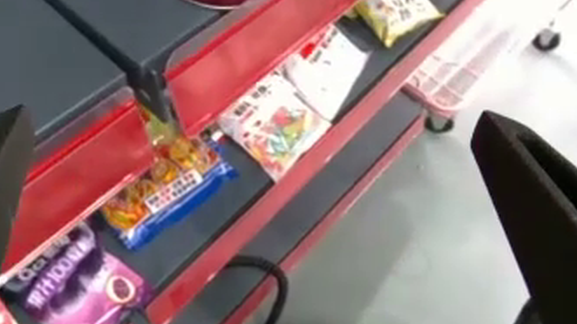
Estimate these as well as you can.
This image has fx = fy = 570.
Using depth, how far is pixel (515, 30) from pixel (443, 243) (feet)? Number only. 2.2
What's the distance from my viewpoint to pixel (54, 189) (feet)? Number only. 0.8
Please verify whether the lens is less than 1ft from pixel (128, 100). Yes
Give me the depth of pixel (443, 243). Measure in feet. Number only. 4.6
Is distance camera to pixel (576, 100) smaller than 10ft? Yes
